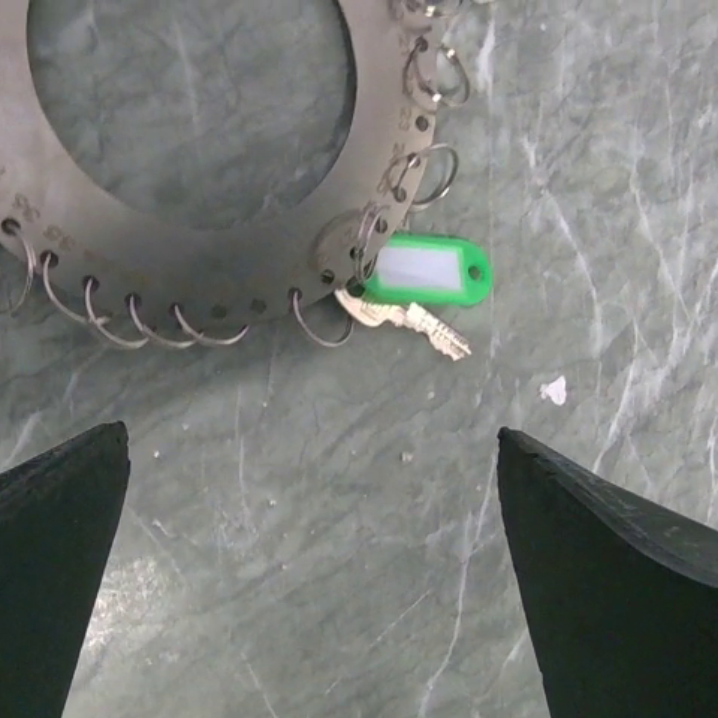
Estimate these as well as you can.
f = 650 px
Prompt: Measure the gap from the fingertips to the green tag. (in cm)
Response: 8.2 cm

